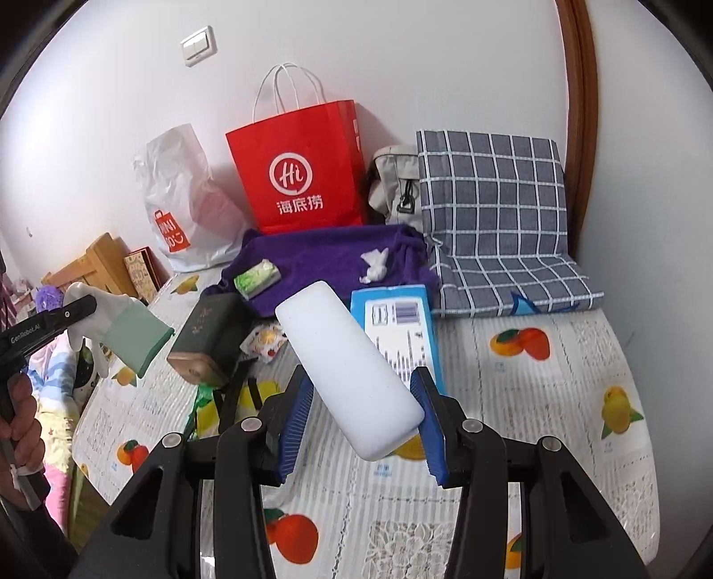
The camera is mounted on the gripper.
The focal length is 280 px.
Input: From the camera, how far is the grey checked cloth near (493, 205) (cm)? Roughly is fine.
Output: From the lens, the grey checked cloth near (493, 205) is about 39 centimeters away.
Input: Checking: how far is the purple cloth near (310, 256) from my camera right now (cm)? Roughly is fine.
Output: Relative to the camera, the purple cloth near (310, 256) sits at a depth of 51 centimeters.
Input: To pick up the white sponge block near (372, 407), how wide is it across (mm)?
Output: Side to side, the width of the white sponge block near (372, 407) is about 28 millimeters.
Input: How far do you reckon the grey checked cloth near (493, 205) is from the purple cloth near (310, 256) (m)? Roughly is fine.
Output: In the real scene, the grey checked cloth near (493, 205) and the purple cloth near (310, 256) are separated by 0.34 meters, point to point.
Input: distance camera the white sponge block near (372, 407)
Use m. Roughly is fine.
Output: The camera sees the white sponge block near (372, 407) at a depth of 0.09 meters.
